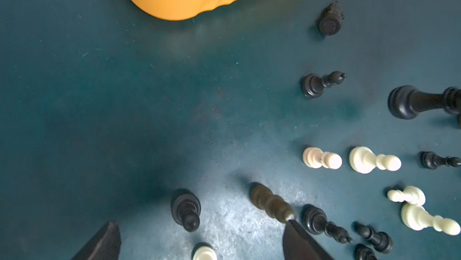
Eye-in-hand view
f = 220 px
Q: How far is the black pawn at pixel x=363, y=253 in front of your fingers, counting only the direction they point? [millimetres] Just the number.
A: 46
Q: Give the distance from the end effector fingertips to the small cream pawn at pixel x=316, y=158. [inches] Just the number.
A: 4.6
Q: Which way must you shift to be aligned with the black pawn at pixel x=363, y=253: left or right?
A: right
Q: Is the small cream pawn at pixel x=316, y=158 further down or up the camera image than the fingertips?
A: up
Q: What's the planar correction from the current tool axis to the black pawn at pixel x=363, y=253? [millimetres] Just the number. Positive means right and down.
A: [133, 84]
